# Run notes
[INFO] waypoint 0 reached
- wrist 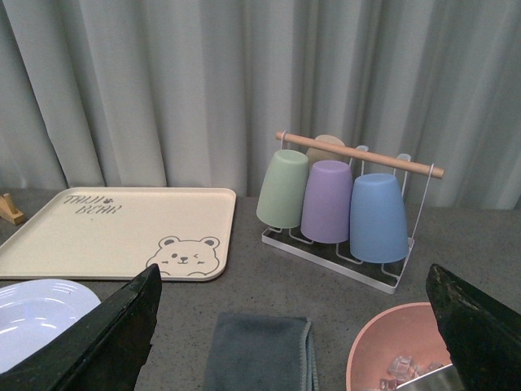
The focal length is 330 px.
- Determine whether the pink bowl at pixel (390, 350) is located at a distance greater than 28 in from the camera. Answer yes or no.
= No.
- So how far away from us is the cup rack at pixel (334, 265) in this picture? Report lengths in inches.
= 19.7
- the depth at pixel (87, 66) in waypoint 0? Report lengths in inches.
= 23.3
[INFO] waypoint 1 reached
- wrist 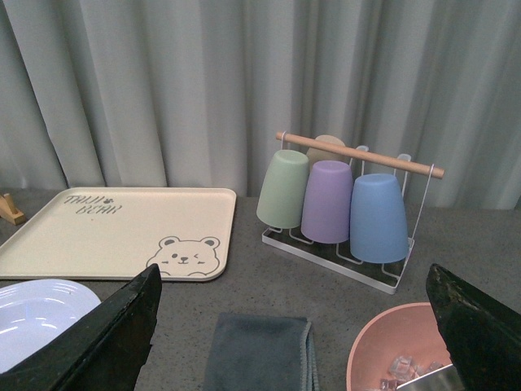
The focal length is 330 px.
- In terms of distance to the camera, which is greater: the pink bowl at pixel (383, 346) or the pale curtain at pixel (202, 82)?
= pale curtain
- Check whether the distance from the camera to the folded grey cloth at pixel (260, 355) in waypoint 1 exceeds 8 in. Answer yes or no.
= Yes.
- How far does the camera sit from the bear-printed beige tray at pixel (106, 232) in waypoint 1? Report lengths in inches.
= 23.2
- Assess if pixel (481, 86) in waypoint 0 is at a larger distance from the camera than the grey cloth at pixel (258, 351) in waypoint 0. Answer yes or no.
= Yes.
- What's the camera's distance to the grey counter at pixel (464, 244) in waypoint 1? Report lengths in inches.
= 22.2
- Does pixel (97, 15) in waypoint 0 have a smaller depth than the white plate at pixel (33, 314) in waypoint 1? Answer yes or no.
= No.
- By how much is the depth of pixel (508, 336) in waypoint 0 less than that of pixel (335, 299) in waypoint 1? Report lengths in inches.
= 15.1
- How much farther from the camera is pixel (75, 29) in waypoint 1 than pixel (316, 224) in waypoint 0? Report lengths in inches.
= 3.8
